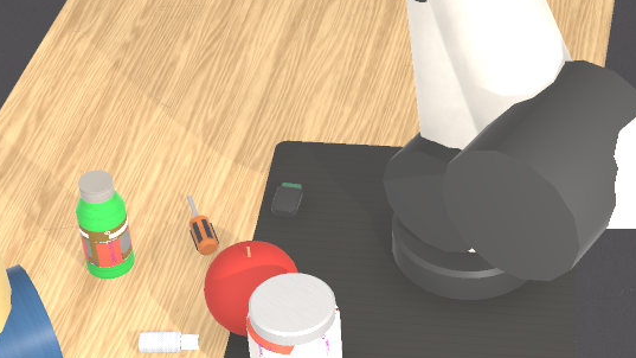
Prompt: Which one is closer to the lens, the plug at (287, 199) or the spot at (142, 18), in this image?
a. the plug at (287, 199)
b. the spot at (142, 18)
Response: a

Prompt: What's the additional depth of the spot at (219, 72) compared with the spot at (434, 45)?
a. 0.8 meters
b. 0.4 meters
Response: b

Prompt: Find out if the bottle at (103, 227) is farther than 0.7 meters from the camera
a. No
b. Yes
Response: b

